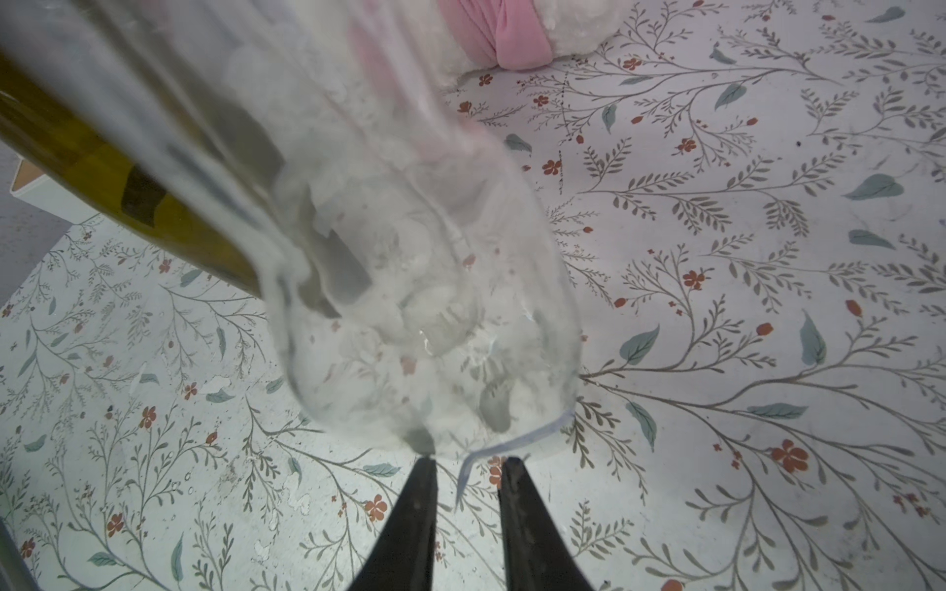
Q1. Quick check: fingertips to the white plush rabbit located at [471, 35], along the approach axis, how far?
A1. Looks like 31cm.

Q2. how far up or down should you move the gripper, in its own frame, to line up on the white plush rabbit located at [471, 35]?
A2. Go 15cm up.

